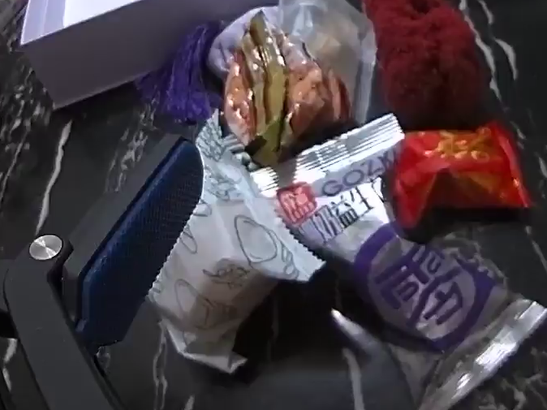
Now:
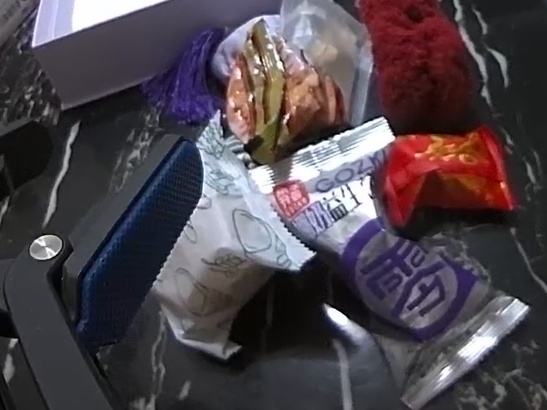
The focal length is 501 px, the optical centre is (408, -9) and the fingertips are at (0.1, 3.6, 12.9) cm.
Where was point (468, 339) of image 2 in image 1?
[486, 346]
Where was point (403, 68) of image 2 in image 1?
[411, 61]
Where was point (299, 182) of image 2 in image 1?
[304, 184]
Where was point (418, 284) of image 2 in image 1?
[435, 292]
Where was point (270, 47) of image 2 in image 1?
[270, 41]
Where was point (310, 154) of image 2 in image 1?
[315, 155]
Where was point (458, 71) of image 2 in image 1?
[469, 63]
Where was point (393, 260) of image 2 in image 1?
[408, 267]
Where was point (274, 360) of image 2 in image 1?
[282, 371]
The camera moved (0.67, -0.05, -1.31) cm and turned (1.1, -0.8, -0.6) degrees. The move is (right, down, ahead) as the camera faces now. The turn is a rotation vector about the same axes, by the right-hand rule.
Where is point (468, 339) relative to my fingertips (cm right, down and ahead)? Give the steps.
Match in image 1: (486, 346)
Lens distortion: too large to triangulate
Estimated depth: about 16.9 cm
Right of the camera: about 2.5 cm
Down from the camera: about 14.3 cm
From the fingertips = (right, down, depth) - fingertips = (2.5, 14.3, 16.9) - (0.1, 3.6, 12.9) = (2.4, 10.7, 4.0) cm
Is that point where the fingertips would close? no
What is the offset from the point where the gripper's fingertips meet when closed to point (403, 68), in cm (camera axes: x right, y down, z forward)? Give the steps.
Match in image 1: (411, 61)
Lens distortion: small
Corrected for the turn = (411, 61) rotated by (-1.1, 0.8, 0.6) degrees = (417, 71)
Parallax in x = 417 - 403 = 14 px
Pixels from centre = 417 - 408 = 9 px
Depth = (focal length * move right - pixels from centre * move ahead) / parallax = (501 * 0.67 - 9 * (-1.31)) / 14 = (335.67 - (-11.79)) / 14 = 347.46 / 14 = 24.8 cm
Right of the camera = (x - centre x) * depth / focal length = (403 - 408) * 24.8 / 501 = -0.2 cm
Down from the camera = (y - centre y) * depth / focal length = (68 - (-9)) * 24.8 / 501 = 3.8 cm
From the fingertips = (right, down, depth) - fingertips = (-0.2, 3.8, 24.8) - (0.1, 3.6, 12.9) = (-0.3, 0.2, 11.9) cm
Is that point where the fingertips would close? no
